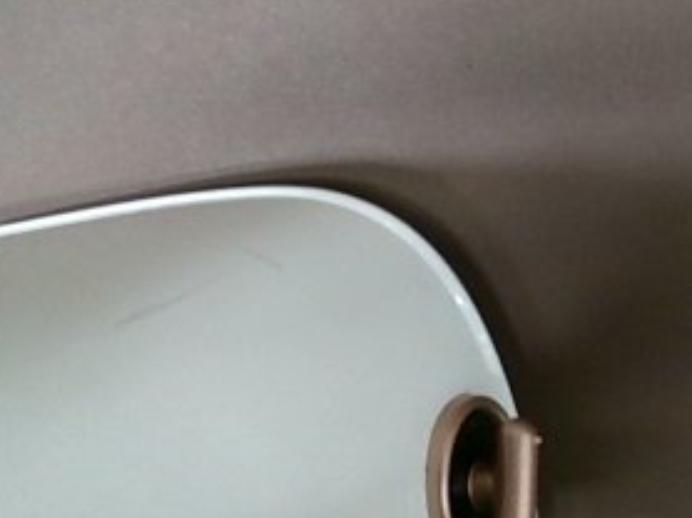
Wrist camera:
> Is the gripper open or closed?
This cannot be determined, as no gripper jaws can be clearly identified in the photo.
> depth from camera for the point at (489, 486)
Approx. 199 millimeters
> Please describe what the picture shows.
The picture shows a close view of a pale grey object with a rounded corner and a white edge, with a bronze-coloured fitting at the lower right, against a brownish-grey background.
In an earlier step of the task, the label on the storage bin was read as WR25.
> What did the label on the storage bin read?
The label on the storage bin read WR25.
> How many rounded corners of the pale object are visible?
One rounded corner.
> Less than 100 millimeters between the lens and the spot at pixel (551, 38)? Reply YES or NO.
NO
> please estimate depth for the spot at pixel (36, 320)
Approx. 178 millimeters
